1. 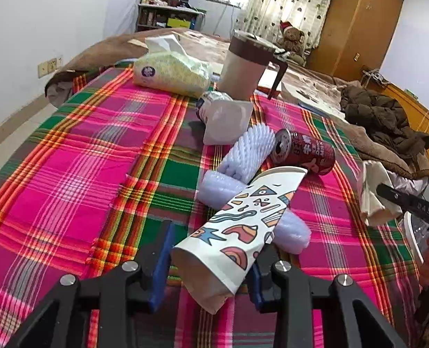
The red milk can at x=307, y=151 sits 252 mm from the camera.
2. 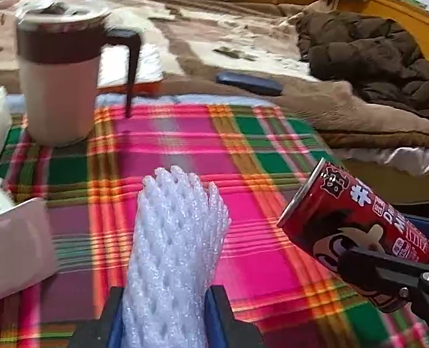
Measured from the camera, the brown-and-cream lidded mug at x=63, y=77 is 259 mm away.
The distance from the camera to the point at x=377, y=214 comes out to 155 mm.
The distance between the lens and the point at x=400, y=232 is 152 mm.
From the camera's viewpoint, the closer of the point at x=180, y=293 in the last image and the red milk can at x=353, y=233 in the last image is the point at x=180, y=293 in the last image.
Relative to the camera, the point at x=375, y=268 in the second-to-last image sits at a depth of 190 mm.
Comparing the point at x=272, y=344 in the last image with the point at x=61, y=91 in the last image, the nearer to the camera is the point at x=272, y=344 in the last image.
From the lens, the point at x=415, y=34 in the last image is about 1348 mm away.
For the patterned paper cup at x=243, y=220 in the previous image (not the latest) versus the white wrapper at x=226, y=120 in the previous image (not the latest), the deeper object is the white wrapper.
